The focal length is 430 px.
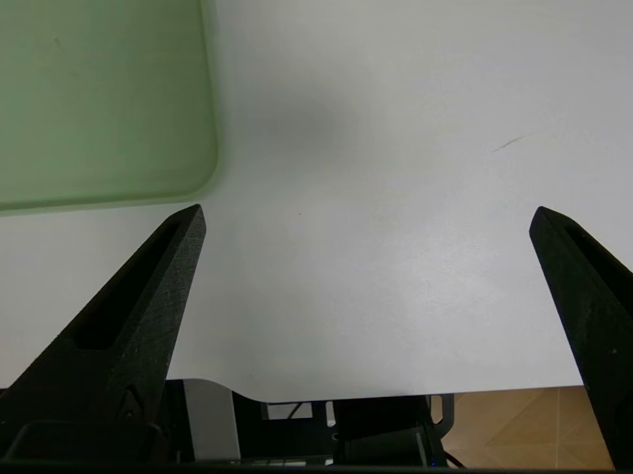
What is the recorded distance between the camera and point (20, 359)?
34.9 cm

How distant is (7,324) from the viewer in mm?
343

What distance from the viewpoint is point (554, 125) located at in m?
0.291

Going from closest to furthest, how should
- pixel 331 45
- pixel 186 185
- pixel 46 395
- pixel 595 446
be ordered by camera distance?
pixel 46 395 → pixel 331 45 → pixel 186 185 → pixel 595 446

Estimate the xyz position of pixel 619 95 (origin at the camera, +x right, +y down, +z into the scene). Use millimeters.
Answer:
(208, -97, 285)

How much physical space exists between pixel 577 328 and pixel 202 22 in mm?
291

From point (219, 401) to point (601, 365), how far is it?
1.395 ft

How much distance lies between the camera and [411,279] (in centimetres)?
31.8

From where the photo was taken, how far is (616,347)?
79mm

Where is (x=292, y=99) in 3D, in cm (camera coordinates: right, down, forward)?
(-1.6, -9.6, 29.8)

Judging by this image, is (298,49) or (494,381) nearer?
(298,49)

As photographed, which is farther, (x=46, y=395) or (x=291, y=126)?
(x=291, y=126)

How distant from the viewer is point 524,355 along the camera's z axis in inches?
12.77

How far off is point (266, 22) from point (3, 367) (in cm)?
33.9

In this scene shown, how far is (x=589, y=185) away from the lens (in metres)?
0.297

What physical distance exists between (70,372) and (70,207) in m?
0.292

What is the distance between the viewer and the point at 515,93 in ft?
0.948

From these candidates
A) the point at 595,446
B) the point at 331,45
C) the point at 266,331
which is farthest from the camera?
the point at 595,446

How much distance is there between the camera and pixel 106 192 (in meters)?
0.316

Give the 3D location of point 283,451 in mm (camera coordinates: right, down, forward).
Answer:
(-36, 238, 470)

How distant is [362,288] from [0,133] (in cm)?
28.6

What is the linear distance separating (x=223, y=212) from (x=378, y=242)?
0.115 meters

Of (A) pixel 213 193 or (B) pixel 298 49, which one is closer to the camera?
(B) pixel 298 49
